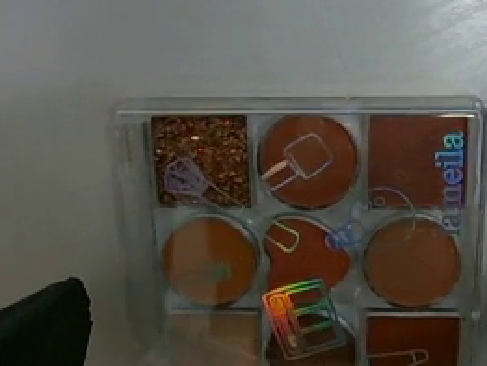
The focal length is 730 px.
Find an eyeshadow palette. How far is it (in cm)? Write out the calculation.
Position in the image: (303, 233)
Endpoints: (123, 255), (480, 255)
Apparent span = 480 − 123 = 357 px
Physical span ≈ 7.3 cm
Distance from the camera = focal length × physical span / apparent span = 730 × 7.3 / 357 = 14.9 cm
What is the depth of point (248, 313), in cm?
15.1
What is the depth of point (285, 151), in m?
0.140
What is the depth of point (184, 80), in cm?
13.8
